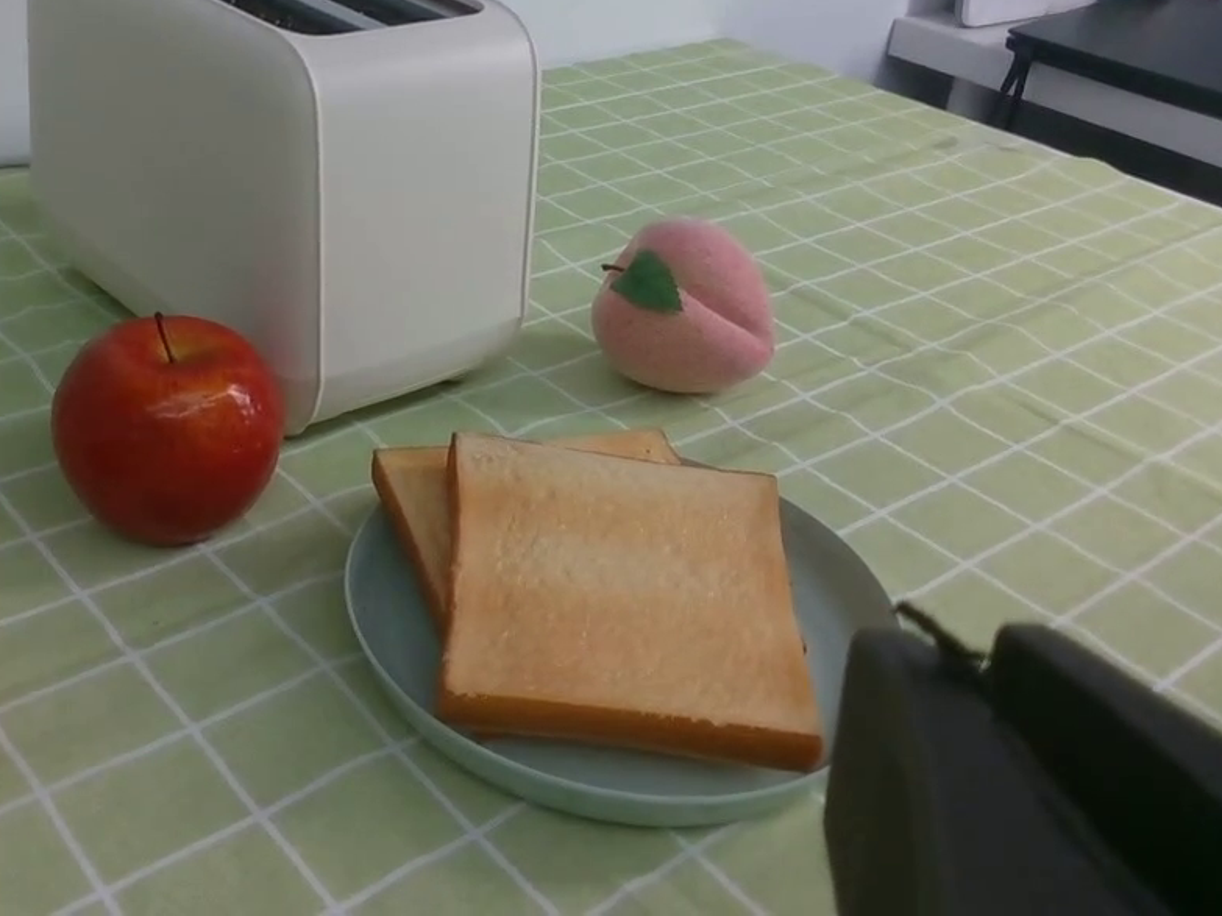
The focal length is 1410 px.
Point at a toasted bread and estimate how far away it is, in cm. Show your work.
Position in the image: (623, 632)
Opposite edges: (451, 579), (797, 622)
Span in the image = sqrt((797 - 451)^2 + (622 - 579)^2) = 349 px
True span: about 10.8 cm
Distance from the camera = focal length * true span / span in the image = 1410 * 10.8 / 349 = 43.6 cm
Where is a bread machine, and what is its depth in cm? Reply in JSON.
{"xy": [283, 86], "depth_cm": 48.9}
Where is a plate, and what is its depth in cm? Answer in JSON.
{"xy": [615, 785], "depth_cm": 40.7}
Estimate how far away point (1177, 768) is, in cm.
9.3
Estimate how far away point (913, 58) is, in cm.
128.9
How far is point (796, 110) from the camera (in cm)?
104.3
